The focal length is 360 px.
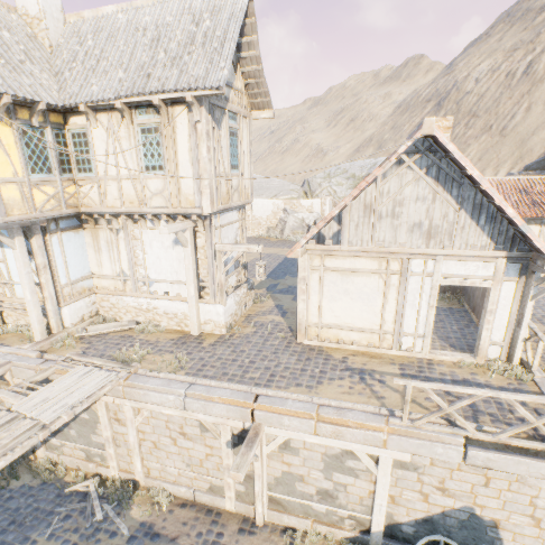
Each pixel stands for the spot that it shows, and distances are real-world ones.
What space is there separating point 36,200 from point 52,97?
289 centimetres

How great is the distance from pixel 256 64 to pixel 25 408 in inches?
469

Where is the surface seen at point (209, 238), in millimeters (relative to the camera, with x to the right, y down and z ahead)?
(-2004, -1025, 11238)

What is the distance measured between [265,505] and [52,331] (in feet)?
28.1

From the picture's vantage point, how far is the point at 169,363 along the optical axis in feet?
32.1

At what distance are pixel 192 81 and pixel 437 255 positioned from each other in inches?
301

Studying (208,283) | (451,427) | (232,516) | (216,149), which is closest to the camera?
(451,427)

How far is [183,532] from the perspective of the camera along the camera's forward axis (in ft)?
27.3

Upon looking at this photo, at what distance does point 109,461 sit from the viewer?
966 cm

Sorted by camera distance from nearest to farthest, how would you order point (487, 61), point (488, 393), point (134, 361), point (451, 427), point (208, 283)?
1. point (488, 393)
2. point (451, 427)
3. point (134, 361)
4. point (208, 283)
5. point (487, 61)

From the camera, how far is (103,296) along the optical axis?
12.8m

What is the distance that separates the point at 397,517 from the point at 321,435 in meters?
2.60

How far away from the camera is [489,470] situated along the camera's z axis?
689 centimetres

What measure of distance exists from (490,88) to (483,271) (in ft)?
205

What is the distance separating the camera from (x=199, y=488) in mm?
9147

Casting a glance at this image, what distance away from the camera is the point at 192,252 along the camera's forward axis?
11.1m

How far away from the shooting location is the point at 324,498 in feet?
26.6

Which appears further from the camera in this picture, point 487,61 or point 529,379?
point 487,61

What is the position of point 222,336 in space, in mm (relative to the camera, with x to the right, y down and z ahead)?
(-1669, 2160, 11627)

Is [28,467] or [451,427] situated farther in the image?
[28,467]

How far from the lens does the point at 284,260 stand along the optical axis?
2199 centimetres

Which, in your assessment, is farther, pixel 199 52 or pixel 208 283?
pixel 208 283

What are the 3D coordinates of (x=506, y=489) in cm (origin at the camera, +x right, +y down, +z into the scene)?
(455, 425, 690)
